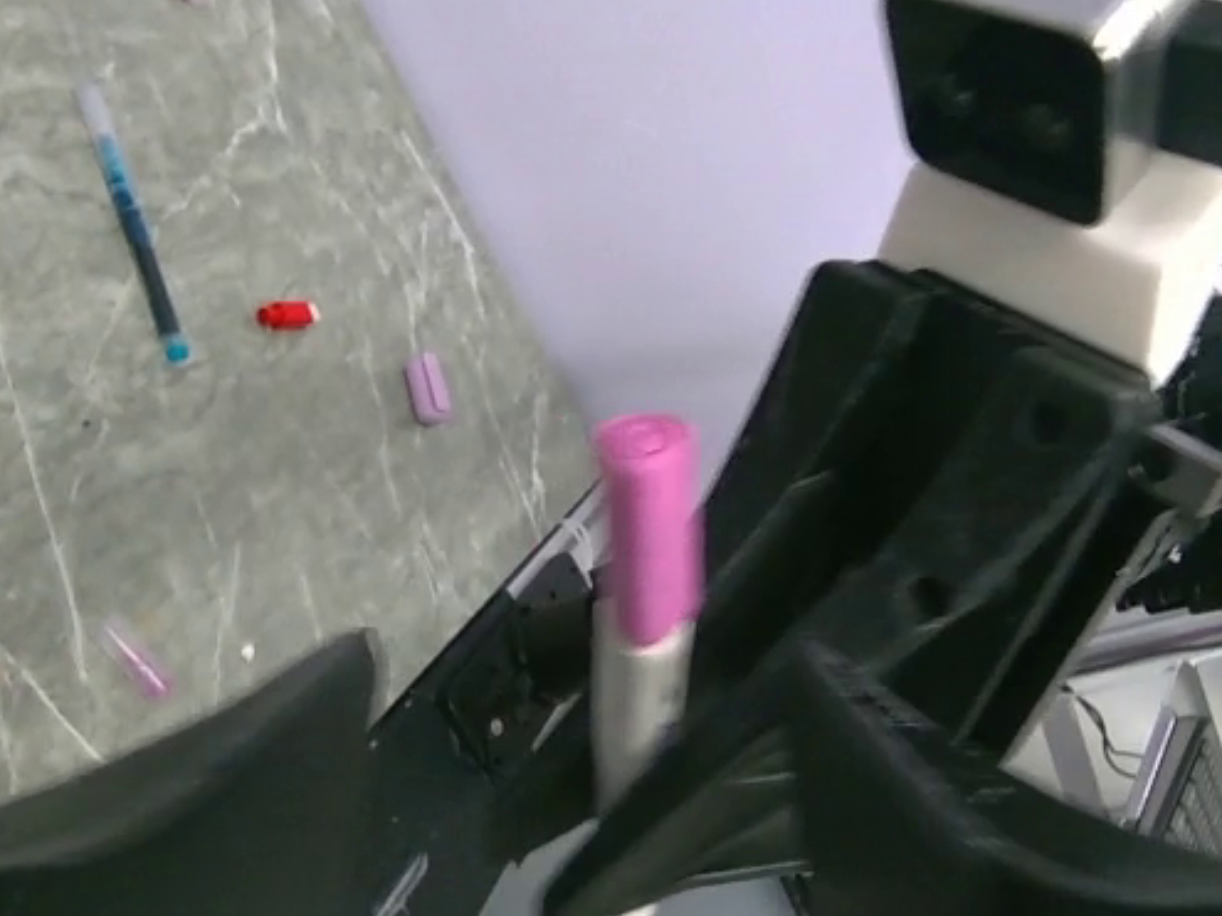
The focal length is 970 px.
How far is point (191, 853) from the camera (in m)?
0.09
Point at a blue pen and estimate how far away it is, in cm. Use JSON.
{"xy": [97, 119], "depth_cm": 47.2}
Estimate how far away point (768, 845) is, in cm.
17.1
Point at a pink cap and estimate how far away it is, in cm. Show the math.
Position in the image: (648, 453)
Endpoints: (610, 532), (699, 527)
Size in pixels = sqrt((699 - 610)^2 + (532 - 527)^2) = 89 px
Actual size ≈ 1.1 cm
Distance = focal length * actual size / size in pixels = 970 * 1.1 / 89 = 12.0 cm
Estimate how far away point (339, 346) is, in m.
0.58
